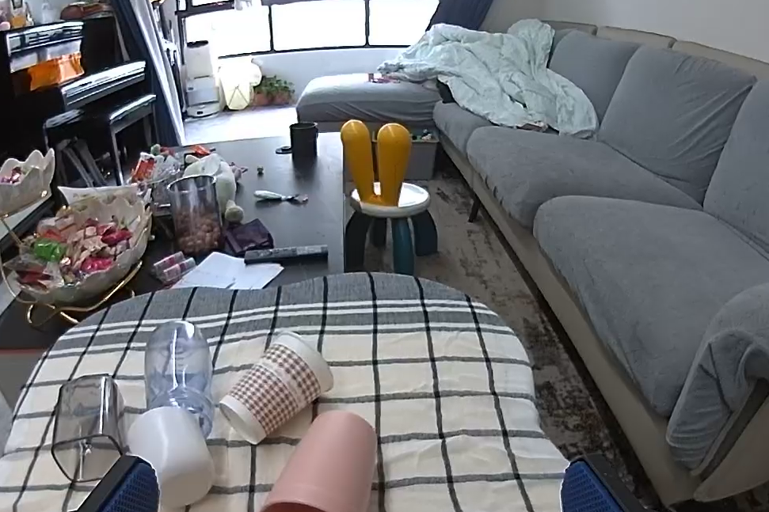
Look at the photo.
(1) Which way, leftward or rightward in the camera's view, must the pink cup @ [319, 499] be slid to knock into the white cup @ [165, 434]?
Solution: Leftward
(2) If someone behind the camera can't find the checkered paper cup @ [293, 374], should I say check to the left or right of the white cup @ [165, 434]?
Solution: Right
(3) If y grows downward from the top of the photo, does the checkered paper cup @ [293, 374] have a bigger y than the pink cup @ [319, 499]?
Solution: No
